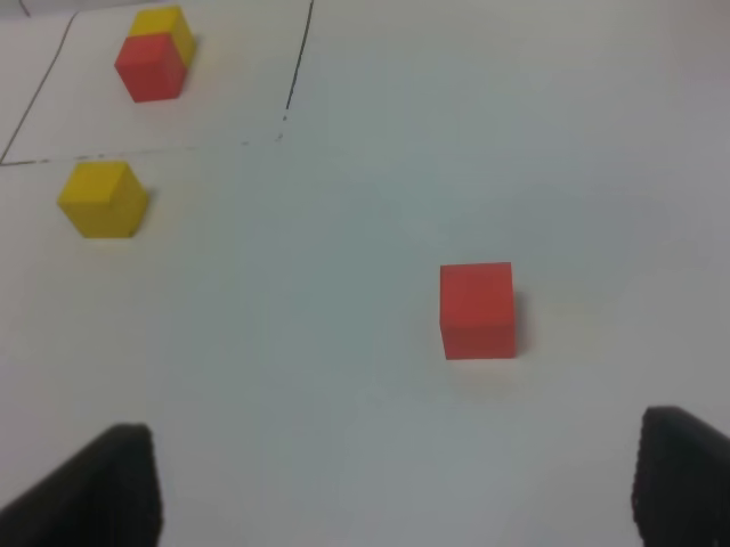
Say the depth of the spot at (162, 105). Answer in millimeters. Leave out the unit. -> 590
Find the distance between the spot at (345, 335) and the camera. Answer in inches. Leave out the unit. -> 16.4
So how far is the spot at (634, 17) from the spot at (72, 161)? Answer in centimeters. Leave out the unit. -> 46.2
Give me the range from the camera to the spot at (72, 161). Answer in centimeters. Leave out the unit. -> 56.4
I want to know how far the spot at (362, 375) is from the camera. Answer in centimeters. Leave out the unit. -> 39.9
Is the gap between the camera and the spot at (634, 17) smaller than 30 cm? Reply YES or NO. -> NO
